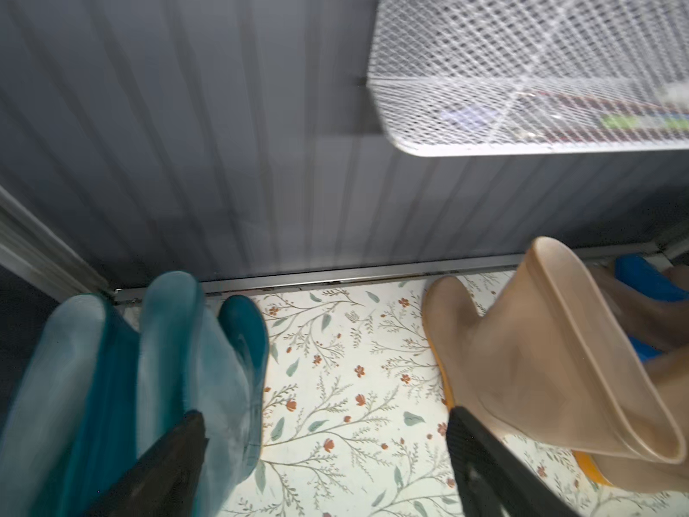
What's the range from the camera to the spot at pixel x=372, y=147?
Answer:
About 35.9 cm
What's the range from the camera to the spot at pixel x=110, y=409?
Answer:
About 18.3 cm
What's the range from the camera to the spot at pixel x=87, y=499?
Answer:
About 15.6 cm
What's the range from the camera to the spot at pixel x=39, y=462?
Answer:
About 15.2 cm
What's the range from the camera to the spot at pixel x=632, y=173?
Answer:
About 50.1 cm
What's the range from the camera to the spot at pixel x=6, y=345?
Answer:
About 33.2 cm
